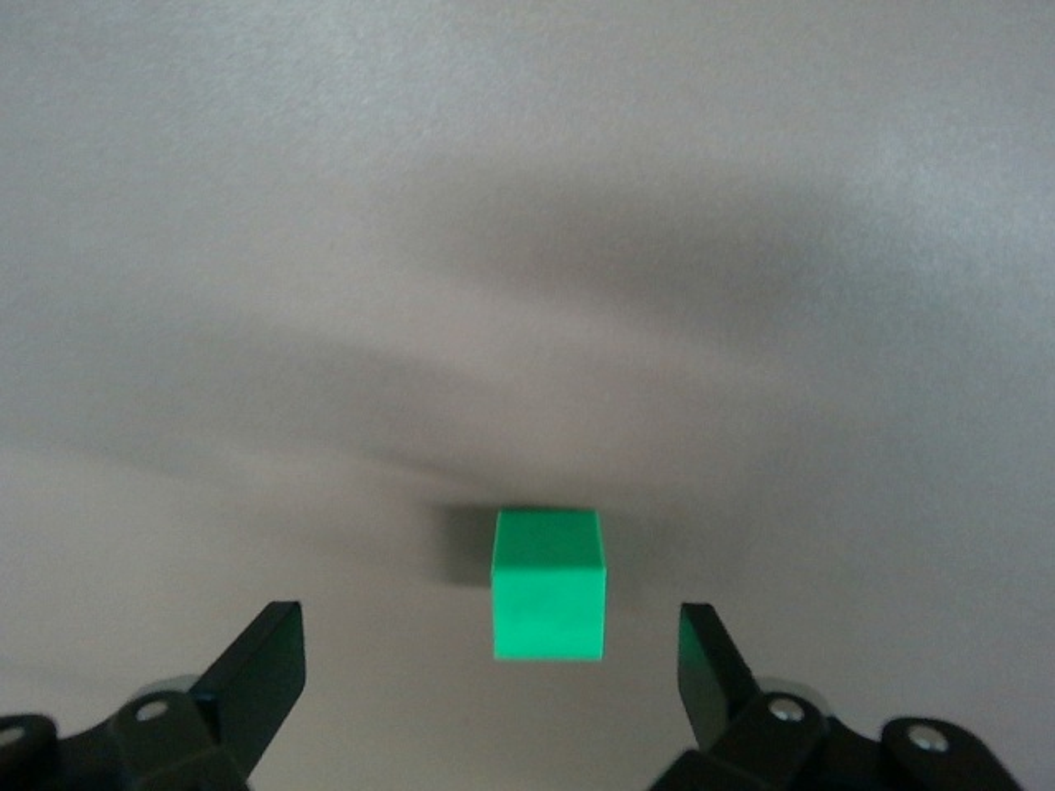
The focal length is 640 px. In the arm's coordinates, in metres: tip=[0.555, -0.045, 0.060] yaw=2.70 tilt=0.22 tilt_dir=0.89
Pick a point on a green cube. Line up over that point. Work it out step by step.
Green cube: at (548, 567)
Going straight down, the gripper lands at: (500, 596)
Gap right in the picture ≈ 0.014 m
Gap up in the picture ≈ 0.009 m
Picture right, in the arm's axes = (cos(yaw), sin(yaw)) = (cos(2.70), sin(2.70)) = (-0.904, 0.427)
Picture up, in the arm's axes = (-sin(yaw), cos(yaw)) = (-0.427, -0.904)
Move = gap right · picture right + gap up · picture up = 0.014 · (-0.904, 0.427) + 0.009 · (-0.427, -0.904) = (-0.016, -0.002) m
New position = tip + move = (0.555, -0.045) + (-0.016, -0.002) = (0.539, -0.047) m
Distance to move = √((-0.016)² + (-0.002)²) = 0.016 m
Lined up before the move (within 0.02 m)? 0.016 < 0.02, so yes
